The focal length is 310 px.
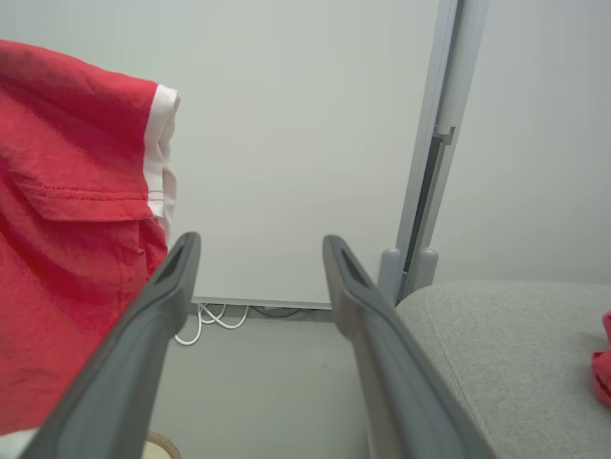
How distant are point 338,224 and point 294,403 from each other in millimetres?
379

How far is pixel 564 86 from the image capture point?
58.5 centimetres

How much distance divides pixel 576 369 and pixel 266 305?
0.605 meters

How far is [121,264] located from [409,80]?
576mm

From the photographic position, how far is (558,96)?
1.946 ft

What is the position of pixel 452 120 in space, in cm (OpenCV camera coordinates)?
(27.1, -20.4, 61.1)

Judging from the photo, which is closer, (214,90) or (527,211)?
(214,90)

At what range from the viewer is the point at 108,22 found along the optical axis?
1.650 feet

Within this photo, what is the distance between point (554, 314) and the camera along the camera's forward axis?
1.183 ft

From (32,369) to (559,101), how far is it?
81.0 centimetres

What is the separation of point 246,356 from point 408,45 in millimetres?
709

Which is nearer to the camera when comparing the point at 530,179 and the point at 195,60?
the point at 195,60

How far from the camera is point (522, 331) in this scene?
0.337 meters

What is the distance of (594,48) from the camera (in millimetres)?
558

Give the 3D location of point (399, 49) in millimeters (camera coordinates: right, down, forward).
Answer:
(160, -310, 551)

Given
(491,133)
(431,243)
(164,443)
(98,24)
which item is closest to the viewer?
(164,443)

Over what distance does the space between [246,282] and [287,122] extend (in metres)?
0.388

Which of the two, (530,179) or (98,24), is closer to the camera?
(98,24)

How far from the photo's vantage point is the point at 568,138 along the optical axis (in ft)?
2.056

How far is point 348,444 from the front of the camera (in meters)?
0.568

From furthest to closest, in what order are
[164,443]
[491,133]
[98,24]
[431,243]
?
[431,243], [491,133], [98,24], [164,443]

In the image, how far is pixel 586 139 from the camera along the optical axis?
0.628 m

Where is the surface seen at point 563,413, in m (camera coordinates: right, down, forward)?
(0.197, 0.141, 0.253)
